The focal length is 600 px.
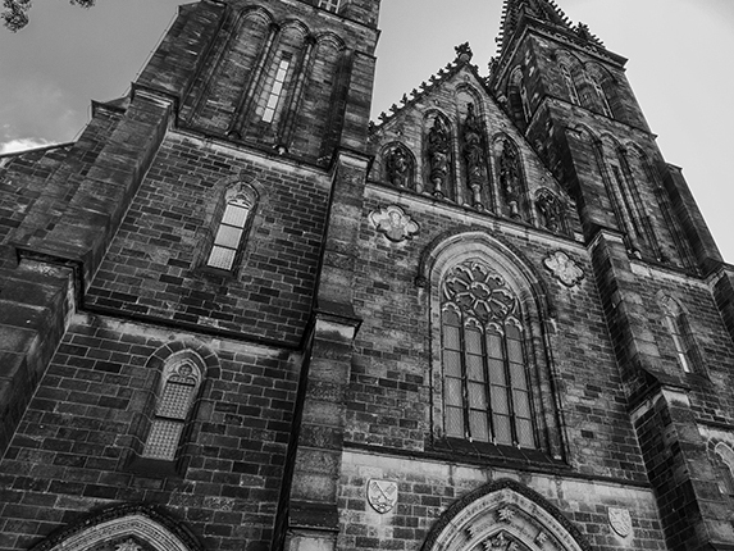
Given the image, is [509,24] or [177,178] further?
[509,24]

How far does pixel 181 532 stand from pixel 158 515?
353 millimetres

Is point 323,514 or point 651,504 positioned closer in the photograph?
point 323,514

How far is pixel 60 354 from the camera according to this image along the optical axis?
9.25 m

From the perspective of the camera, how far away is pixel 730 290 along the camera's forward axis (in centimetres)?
1474

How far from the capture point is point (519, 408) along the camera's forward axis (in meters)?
11.3

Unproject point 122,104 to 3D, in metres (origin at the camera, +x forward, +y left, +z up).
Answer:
(12.49, 4.56, 3.29)

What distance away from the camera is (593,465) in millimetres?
10345

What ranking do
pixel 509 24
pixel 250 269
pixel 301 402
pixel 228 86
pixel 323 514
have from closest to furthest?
1. pixel 323 514
2. pixel 301 402
3. pixel 250 269
4. pixel 228 86
5. pixel 509 24

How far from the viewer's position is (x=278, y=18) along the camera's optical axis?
1698 cm

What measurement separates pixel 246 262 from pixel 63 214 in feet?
9.14

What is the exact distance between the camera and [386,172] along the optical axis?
1452 centimetres

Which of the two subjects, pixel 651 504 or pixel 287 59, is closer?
pixel 651 504

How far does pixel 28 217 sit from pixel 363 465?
249 inches

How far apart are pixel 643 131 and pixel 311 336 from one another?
57.7 ft

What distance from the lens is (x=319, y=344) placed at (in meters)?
9.22

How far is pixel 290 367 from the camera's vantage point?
9856 mm

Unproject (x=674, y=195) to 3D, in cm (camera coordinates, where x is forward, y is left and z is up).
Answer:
(1825, -1000, 262)

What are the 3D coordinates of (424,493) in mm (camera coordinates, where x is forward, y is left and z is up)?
(9106, -908, -3289)

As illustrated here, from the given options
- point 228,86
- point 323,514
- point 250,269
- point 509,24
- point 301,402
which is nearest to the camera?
point 323,514

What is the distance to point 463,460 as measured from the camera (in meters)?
9.54

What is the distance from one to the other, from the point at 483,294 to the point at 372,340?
10.7 ft

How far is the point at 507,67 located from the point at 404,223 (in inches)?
654
